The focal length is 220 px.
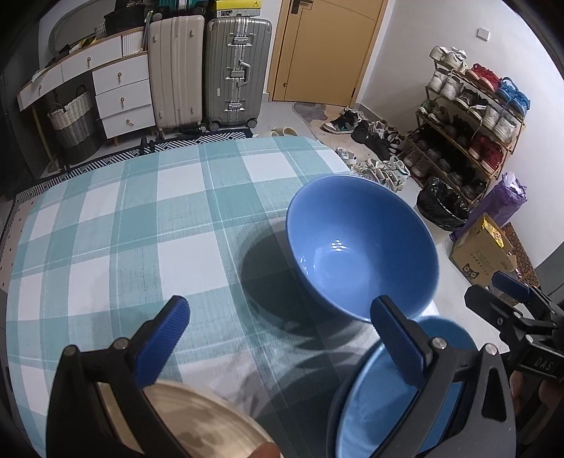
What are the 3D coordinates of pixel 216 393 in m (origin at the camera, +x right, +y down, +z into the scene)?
(-0.060, 0.153, 0.158)

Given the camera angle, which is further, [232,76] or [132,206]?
[232,76]

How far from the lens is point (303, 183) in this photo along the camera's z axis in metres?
0.343

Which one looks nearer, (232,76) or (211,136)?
(232,76)

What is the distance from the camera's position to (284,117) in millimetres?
1448

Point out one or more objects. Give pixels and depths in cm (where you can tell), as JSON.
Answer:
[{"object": "large blue bowl", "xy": [363, 243], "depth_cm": 26.2}, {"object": "beige plate", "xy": [197, 419]}, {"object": "checked tablecloth", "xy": [140, 218], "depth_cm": 25.6}]

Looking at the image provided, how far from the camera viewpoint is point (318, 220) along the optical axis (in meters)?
0.239

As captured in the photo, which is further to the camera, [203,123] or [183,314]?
[203,123]

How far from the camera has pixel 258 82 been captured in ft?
3.360

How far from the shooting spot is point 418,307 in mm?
153

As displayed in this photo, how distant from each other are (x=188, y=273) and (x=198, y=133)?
3.959 feet

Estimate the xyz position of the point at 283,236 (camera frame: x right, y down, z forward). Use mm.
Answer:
(5, 4, 276)

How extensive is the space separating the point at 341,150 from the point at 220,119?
74.3 centimetres

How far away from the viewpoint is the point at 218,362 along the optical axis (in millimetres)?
177

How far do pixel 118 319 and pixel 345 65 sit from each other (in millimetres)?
2217

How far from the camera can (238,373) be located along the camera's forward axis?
0.174 meters

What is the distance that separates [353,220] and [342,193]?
0.132 feet

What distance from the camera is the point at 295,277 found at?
0.245m
